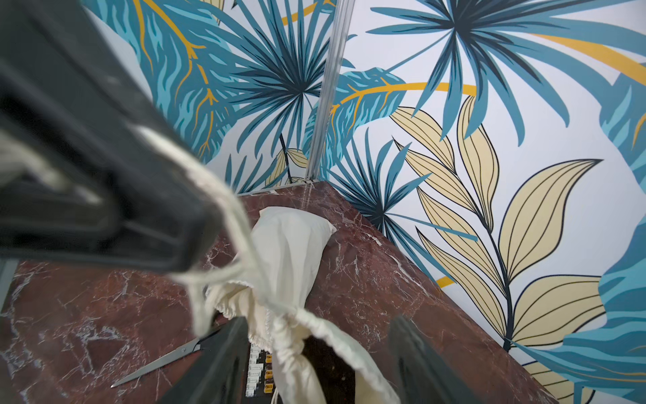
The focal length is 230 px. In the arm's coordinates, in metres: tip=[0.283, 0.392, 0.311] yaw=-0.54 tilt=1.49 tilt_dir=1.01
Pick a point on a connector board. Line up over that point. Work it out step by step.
Connector board: pixel (259, 371)
Where the gripper would land: below the image
Gap right in the image ≈ -0.025 m
Gap up in the image ≈ 0.098 m
Image right, in the arm's axes = (cos(yaw), sin(yaw)) = (cos(-0.54), sin(-0.54)) = (0.858, -0.514)
Image up, in the arm's axes = (-sin(yaw), cos(yaw)) = (0.514, 0.858)
Move = gap right × image right + gap up × image up = -0.025 × (0.858, -0.514) + 0.098 × (0.514, 0.858) = (0.029, 0.097) m
Target = tip + move = (0.283, 0.392) + (0.029, 0.097) = (0.312, 0.489) m
Distance to move = √(0.029² + 0.097²) = 0.101 m
Lined up already (within 0.02 m)? 0.101 ≥ 0.02, so no
